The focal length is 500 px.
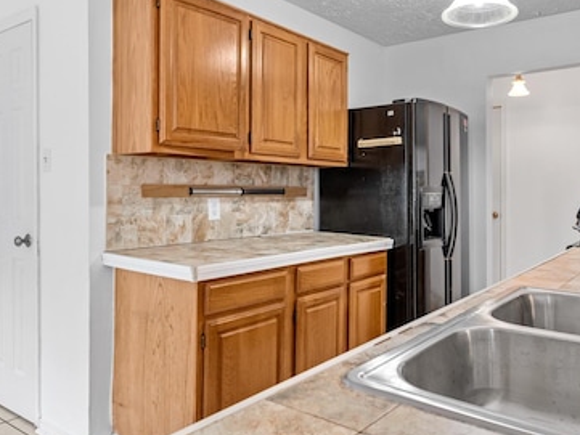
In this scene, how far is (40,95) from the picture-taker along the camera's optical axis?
2666 mm

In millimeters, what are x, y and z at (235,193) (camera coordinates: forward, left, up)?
(3005, 303, 143)

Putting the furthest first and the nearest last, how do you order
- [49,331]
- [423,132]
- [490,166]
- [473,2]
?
1. [490,166]
2. [423,132]
3. [49,331]
4. [473,2]

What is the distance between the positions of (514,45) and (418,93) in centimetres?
89

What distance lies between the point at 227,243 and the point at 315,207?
981mm

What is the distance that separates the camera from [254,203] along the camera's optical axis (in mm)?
3214

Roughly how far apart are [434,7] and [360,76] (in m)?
0.91

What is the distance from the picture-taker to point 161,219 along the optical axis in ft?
8.93

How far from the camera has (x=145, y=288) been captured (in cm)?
228

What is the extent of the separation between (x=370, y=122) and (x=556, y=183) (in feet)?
5.98

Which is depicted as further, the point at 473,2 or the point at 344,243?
the point at 344,243

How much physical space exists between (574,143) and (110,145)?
3496 mm

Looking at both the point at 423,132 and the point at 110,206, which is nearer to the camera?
the point at 110,206

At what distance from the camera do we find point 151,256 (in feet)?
7.68

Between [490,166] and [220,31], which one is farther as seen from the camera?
[490,166]

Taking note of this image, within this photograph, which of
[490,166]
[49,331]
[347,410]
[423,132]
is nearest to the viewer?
[347,410]

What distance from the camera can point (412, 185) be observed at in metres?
3.09

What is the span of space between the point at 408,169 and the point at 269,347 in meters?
1.44

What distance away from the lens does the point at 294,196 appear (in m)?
3.47

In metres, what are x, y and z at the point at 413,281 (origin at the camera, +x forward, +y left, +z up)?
(3.12, -0.80, -0.41)

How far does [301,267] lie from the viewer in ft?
8.16

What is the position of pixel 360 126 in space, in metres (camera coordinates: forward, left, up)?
(3.40, -0.50, 0.63)

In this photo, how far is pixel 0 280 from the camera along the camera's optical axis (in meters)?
3.04
